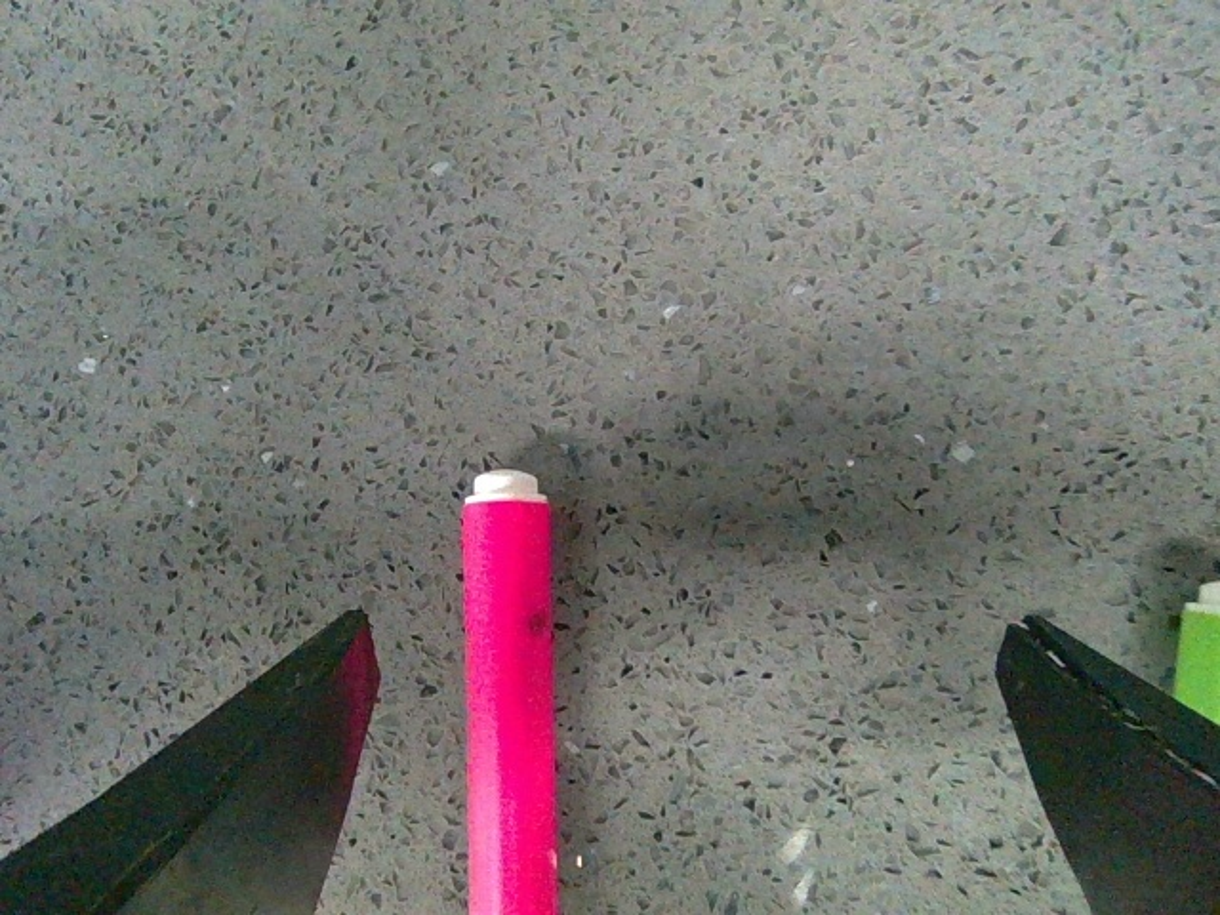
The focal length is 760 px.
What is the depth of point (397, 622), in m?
0.149
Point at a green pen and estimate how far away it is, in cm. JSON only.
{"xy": [1196, 685], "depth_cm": 11.6}
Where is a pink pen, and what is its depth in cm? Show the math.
Position in the image: (506, 515)
Endpoints: (467, 694), (551, 692)
Size in the image = √((551 − 467)² + (694 − 692)²) = 84 px
Real size ≈ 1.4 cm
Distance from the camera = focal length × real size ÷ size in the image = 760 × 1.4 ÷ 84 = 12.7 cm
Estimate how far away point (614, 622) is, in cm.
14.3
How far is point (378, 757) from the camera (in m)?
0.146
